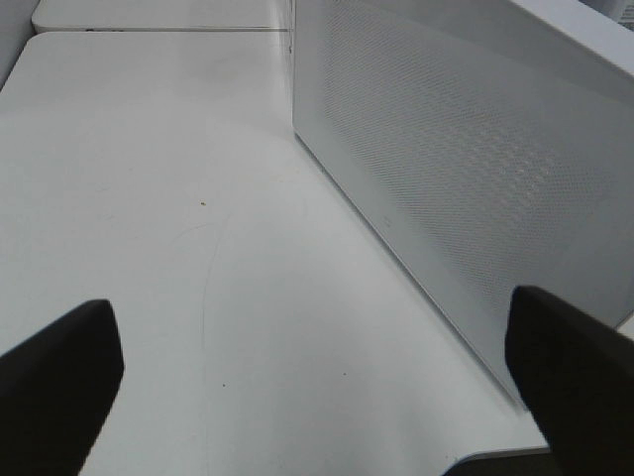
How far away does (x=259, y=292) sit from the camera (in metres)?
0.414

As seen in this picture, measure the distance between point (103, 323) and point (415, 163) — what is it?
0.288 meters

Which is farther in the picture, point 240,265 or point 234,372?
point 240,265

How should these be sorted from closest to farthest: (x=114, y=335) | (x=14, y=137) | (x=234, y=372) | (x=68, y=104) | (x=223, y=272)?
(x=114, y=335)
(x=234, y=372)
(x=223, y=272)
(x=14, y=137)
(x=68, y=104)

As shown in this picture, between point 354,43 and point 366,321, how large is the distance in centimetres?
22.2

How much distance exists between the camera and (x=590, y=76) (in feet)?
0.734

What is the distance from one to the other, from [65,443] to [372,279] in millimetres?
347

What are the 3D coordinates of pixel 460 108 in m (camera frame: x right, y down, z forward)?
(0.090, -0.067, 0.304)

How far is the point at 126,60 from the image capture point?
0.631m

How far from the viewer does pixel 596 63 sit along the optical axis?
0.720ft

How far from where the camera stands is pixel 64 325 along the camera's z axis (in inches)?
4.00

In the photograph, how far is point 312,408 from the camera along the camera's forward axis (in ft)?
1.157

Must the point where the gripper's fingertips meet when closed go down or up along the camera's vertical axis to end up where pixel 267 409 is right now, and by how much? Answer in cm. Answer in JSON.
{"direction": "down", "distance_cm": 10.6}

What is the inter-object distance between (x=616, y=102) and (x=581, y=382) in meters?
0.170

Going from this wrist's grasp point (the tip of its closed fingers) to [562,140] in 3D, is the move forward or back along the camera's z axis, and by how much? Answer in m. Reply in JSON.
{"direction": "forward", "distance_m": 0.128}

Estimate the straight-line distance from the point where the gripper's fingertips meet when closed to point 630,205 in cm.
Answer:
18.5

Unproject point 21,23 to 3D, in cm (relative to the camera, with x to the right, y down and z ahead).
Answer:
(-38.7, -25.4, 64.9)

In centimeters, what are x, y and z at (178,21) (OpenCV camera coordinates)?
(-19.4, -27.7, 70.1)

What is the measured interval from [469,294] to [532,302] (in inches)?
10.43

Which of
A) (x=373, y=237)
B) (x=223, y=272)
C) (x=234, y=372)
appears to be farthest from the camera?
(x=373, y=237)

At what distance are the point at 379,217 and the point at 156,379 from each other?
0.229 m

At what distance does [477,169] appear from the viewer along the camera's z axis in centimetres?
30.8

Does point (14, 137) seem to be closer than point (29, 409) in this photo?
No

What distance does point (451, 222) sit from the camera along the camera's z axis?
1.154ft

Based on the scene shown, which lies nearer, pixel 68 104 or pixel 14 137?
pixel 14 137

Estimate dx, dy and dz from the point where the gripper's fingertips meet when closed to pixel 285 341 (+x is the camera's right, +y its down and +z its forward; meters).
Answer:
(-0.023, 0.067, 0.264)

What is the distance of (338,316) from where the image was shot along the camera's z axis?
15.83 inches
